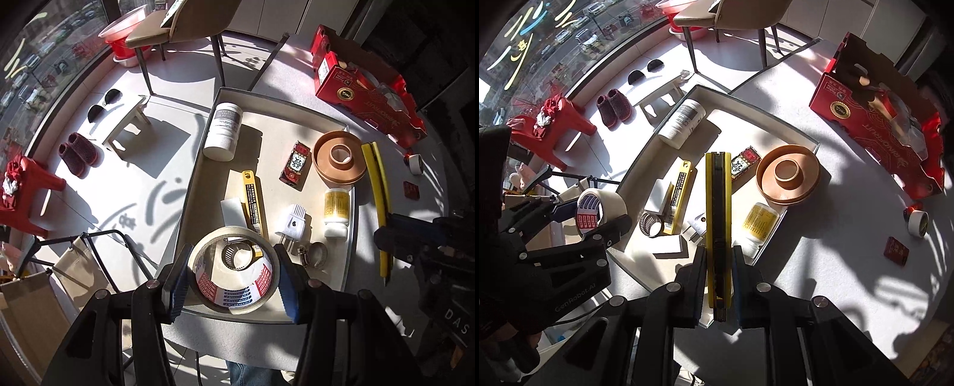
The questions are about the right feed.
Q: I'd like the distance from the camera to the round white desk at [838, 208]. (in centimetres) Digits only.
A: 23.3
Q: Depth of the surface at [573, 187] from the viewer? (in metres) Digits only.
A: 0.605
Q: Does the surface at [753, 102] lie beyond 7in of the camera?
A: yes
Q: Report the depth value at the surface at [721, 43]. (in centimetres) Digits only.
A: 103.4
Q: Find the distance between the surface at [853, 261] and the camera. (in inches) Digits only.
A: 8.4
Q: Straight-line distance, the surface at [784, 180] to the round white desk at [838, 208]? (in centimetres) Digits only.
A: 11.2
